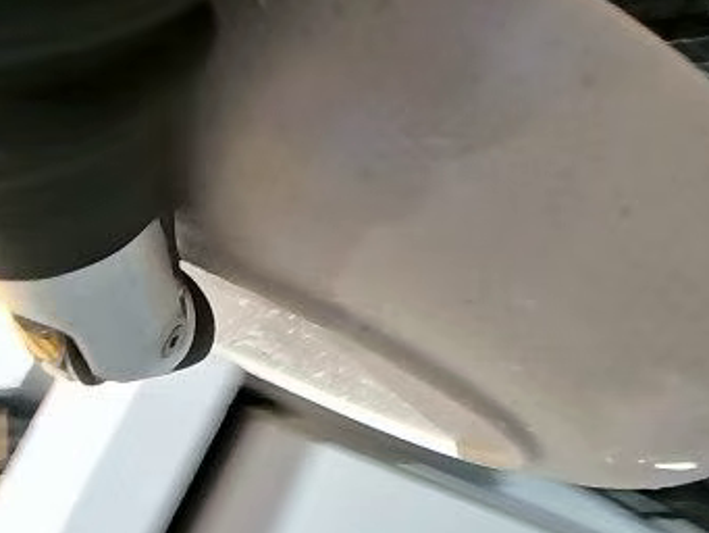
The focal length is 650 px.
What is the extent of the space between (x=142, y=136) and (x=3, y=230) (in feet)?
0.063

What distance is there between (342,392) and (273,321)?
3.3 cm

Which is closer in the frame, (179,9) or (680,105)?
(179,9)

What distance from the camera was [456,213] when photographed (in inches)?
3.57

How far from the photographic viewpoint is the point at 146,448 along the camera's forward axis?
27.6 centimetres

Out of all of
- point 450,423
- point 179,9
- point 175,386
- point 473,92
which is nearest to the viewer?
point 179,9

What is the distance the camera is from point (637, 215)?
0.303 feet

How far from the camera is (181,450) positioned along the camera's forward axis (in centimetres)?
28.2

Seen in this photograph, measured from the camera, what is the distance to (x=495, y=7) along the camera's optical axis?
77 mm

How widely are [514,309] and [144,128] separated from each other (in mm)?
60

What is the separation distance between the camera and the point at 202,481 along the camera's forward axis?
302mm

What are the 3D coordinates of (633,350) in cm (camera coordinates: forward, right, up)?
(10.5, 4.3, -1.3)

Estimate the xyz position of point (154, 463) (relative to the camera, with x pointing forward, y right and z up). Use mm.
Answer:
(278, -85, -84)

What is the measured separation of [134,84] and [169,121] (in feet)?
0.050

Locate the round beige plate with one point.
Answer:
[506, 244]

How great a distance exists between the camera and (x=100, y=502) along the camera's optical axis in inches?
10.67

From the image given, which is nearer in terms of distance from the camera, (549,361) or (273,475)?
(549,361)

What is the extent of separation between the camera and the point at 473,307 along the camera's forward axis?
3.95 inches
